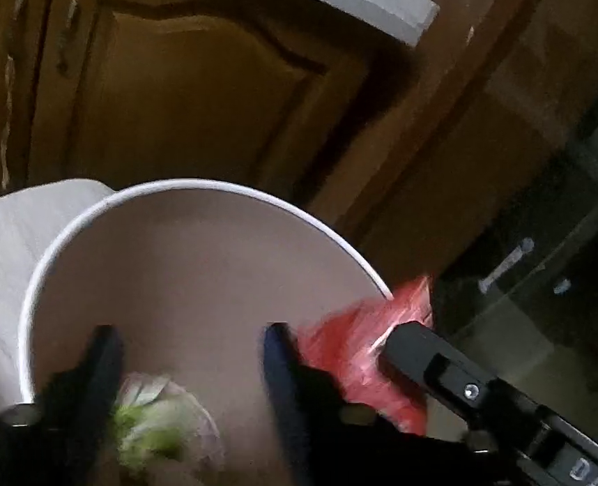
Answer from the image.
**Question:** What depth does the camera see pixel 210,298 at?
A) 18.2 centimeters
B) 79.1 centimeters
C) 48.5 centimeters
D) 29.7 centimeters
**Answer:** D

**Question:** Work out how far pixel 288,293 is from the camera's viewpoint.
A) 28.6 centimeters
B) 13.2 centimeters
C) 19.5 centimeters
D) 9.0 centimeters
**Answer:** A

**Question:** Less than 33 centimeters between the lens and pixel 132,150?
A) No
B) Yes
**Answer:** A

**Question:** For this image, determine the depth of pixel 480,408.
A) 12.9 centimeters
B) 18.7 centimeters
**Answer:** A

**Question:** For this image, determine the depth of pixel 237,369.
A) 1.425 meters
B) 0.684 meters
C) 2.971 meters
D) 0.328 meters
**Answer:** D

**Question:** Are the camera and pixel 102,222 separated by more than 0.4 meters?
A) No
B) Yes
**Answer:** A

